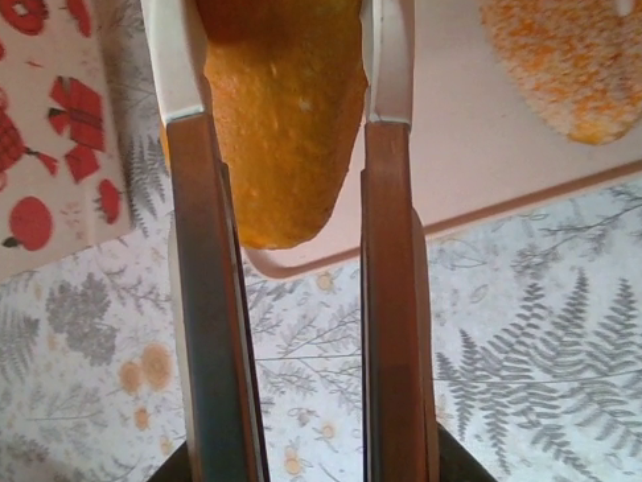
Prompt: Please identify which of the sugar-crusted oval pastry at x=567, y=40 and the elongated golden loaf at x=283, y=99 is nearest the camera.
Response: The elongated golden loaf is the nearer one.

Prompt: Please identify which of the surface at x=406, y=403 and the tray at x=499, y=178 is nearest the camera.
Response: The surface at x=406, y=403 is the nearer one.

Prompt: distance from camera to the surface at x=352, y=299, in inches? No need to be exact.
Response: It's about 13 inches away.

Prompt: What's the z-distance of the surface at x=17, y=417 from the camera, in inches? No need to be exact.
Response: About 23 inches.

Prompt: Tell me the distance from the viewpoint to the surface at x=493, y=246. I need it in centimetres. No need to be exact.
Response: That's 27 centimetres.

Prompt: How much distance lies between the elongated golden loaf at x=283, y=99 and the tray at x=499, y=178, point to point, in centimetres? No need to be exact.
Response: The distance is about 18 centimetres.

